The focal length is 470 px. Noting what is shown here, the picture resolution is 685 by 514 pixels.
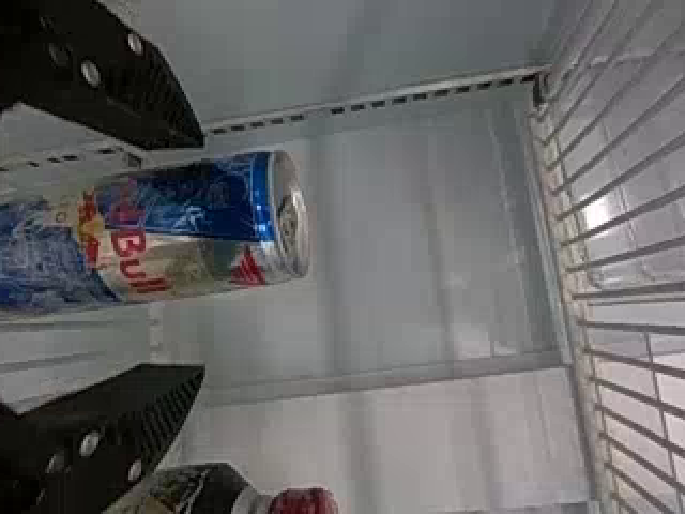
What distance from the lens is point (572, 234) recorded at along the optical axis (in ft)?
0.913

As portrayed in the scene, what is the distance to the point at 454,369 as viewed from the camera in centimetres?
31.9

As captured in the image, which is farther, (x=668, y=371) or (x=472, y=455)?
(x=472, y=455)

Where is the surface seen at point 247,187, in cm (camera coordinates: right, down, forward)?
(-3.3, -2.4, 16.2)

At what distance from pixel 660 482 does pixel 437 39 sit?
0.248 m

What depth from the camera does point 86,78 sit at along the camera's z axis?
0.123 metres

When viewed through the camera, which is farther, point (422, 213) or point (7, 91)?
point (422, 213)

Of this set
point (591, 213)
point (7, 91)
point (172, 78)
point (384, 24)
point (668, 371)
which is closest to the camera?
point (7, 91)

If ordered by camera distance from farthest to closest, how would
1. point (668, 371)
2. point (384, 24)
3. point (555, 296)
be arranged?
point (555, 296) > point (384, 24) > point (668, 371)

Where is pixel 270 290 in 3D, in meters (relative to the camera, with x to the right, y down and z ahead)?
(-0.052, 0.024, 0.345)

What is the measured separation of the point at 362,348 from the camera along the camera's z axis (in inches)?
13.01

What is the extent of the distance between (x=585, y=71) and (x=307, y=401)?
258mm

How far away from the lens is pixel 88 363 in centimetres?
28.2

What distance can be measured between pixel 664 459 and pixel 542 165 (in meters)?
0.181

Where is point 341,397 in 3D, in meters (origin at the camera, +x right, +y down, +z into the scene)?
(0.000, 0.094, 0.313)

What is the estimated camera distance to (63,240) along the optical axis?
0.562 feet

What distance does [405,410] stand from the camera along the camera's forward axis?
0.304 metres

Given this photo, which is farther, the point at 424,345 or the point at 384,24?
the point at 424,345

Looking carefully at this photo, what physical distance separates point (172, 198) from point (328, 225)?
180mm

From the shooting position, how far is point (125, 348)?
310 millimetres

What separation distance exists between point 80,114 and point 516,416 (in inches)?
11.10

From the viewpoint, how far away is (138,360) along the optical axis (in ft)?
1.047

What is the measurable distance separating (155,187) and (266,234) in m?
0.046
